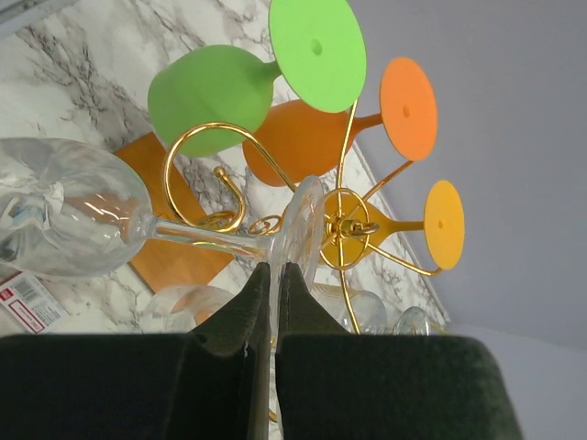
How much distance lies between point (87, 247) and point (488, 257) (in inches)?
33.33

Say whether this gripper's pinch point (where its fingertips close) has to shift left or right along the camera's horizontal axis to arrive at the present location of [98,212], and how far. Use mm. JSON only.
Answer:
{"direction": "left", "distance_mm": 80}

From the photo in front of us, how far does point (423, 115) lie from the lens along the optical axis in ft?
0.903

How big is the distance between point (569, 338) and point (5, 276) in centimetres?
112.2

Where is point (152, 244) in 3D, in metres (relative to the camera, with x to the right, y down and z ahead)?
(-0.184, 0.025, 0.459)

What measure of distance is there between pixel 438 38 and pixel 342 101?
16.31 inches

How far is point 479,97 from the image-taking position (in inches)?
21.79

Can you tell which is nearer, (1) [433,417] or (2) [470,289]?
(1) [433,417]

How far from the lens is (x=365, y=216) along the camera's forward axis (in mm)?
264

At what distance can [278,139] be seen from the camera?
32.8 cm

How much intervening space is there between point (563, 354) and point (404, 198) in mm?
589

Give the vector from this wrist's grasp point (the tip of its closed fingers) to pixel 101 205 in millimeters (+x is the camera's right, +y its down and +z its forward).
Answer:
(-79, -27, 8)

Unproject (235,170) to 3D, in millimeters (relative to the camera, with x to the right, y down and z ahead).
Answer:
(-96, -85, 564)

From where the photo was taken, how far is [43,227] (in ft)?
0.475

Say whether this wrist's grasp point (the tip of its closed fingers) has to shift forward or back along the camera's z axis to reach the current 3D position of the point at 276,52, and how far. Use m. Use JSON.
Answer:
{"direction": "forward", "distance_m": 0.030}

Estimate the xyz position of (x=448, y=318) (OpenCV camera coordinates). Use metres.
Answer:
(0.474, 0.293, 1.113)

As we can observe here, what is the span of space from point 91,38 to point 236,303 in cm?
46.4

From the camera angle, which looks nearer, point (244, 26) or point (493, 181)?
point (244, 26)

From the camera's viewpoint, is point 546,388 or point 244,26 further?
point 546,388

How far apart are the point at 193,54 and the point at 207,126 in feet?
0.361

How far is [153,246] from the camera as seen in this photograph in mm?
459

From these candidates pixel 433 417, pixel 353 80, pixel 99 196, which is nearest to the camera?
pixel 433 417

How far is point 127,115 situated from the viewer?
453 mm

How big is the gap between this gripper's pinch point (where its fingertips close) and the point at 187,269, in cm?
37.3

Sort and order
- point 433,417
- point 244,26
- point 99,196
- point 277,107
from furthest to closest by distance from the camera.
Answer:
point 244,26 > point 277,107 > point 99,196 > point 433,417

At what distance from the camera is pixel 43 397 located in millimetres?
30

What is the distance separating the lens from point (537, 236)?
69.2cm
